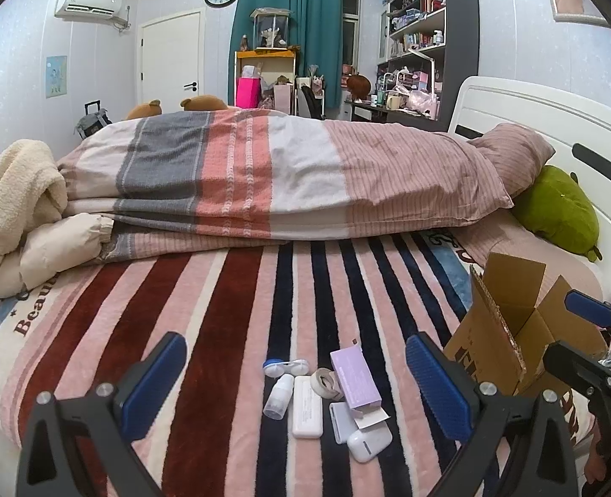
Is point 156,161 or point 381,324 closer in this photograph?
point 381,324

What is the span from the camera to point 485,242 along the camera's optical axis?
0.543m

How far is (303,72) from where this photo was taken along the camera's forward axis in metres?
2.298

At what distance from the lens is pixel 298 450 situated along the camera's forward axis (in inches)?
8.82

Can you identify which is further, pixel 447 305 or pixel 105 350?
pixel 447 305

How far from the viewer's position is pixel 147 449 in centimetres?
18.8

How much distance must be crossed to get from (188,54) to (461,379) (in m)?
3.355

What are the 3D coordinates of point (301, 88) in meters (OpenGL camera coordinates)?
(-0.020, 1.250, -1.753)

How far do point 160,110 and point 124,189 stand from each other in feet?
1.033

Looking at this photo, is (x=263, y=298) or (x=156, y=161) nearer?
(x=263, y=298)

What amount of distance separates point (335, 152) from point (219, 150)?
0.266 metres

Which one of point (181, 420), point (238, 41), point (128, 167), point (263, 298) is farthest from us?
point (238, 41)

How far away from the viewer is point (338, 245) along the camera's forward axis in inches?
23.14

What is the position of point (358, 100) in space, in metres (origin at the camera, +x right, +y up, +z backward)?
(0.488, 1.349, -2.073)

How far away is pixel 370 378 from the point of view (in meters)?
0.268

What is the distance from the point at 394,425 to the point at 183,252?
1.603 ft

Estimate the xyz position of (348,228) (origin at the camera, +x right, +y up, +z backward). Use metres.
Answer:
(0.091, 0.043, -0.549)

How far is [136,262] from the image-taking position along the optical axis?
0.462 metres

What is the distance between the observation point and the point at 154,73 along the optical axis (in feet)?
7.215

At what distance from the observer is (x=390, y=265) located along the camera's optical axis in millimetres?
534

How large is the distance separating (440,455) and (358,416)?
0.415ft

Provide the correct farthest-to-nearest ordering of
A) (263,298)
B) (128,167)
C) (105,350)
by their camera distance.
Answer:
(128,167)
(263,298)
(105,350)
